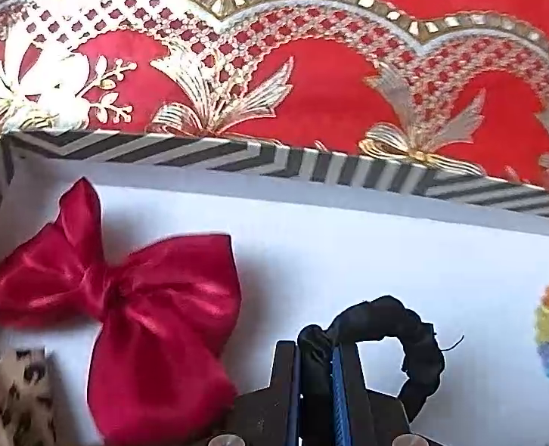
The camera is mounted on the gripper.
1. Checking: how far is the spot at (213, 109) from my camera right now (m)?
0.225 metres
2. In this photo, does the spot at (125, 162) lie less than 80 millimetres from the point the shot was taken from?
no
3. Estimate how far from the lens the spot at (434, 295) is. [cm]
19.1 centimetres
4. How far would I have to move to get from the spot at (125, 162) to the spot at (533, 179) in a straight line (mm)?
215 millimetres
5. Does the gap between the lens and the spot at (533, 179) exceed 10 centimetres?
yes
